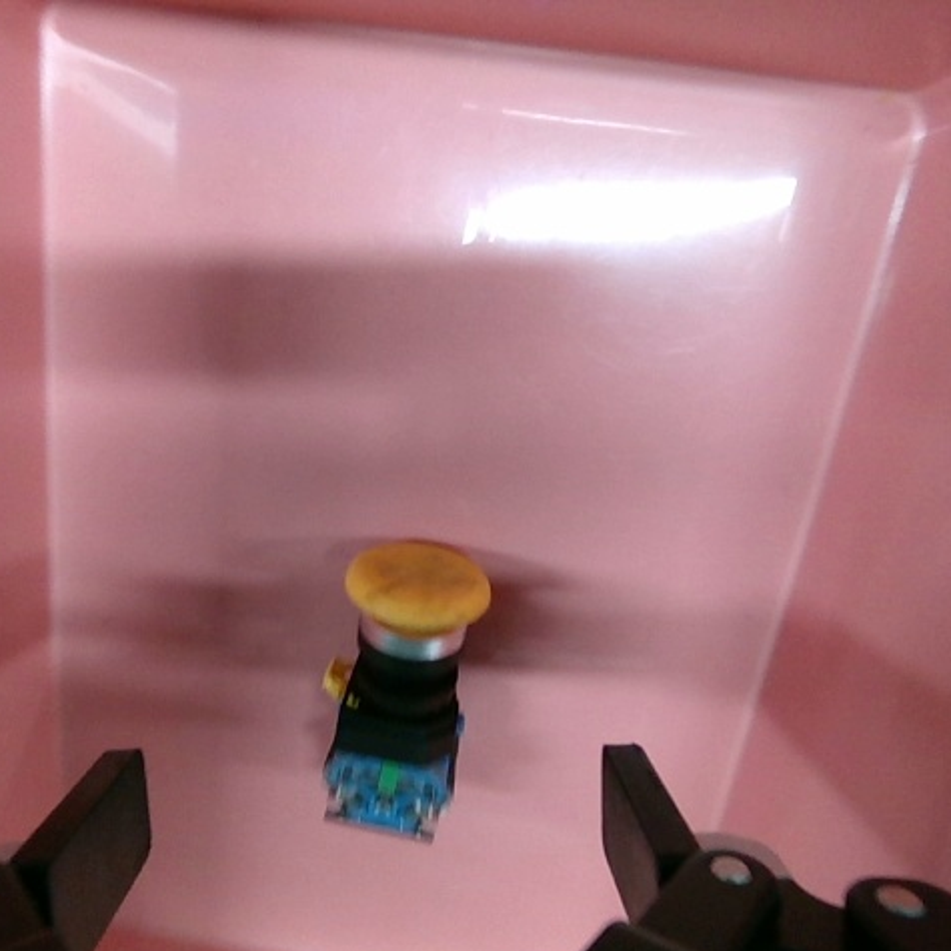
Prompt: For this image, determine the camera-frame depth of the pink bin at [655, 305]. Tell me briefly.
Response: About 196 mm.

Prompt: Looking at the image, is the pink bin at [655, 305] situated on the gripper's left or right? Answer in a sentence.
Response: Pretty sure it's right.

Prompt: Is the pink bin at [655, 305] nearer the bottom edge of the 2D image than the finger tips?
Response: No.

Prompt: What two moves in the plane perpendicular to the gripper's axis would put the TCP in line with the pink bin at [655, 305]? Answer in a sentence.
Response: Move 69 mm to the right and 101 mm up.

